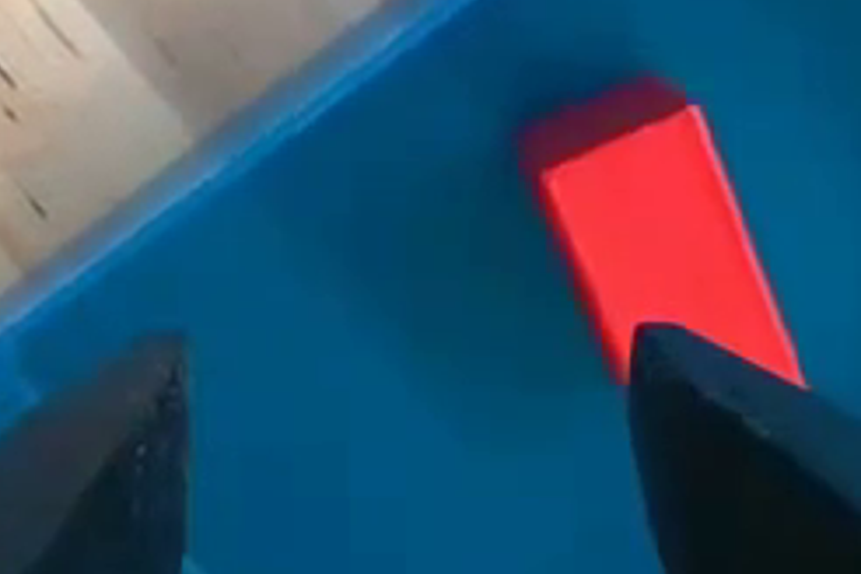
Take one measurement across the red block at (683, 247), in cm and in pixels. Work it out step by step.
Actual span ≈ 2.9 cm
Endpoints: (584, 289), (738, 224)
Span in the image = √((738 - 584)² + (289 - 224)²) = 167 px
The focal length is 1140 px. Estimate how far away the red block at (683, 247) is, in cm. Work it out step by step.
Distance from the camera = focal length · actual span / span in the image = 1140 · 2.9 / 167 = 19.8 cm
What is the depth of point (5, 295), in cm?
22.8
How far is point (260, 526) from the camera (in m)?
0.246
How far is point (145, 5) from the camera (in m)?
0.215
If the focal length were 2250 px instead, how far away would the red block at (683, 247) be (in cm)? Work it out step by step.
Distance from the camera = focal length · actual span / span in the image = 2250 · 2.9 / 167 = 39.1 cm
